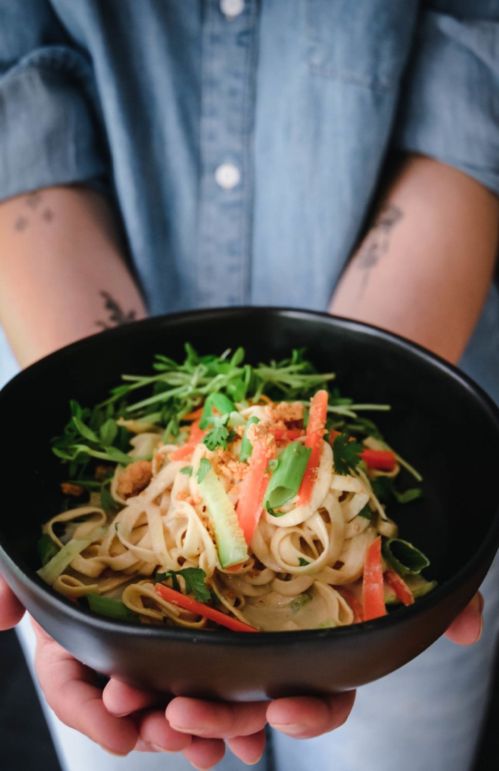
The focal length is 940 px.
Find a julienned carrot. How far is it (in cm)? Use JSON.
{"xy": [314, 444], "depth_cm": 40.3}
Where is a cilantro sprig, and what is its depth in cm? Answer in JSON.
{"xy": [190, 580], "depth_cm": 36.7}
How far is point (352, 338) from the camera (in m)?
0.465
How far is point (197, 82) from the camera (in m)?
0.518
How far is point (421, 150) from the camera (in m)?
0.537
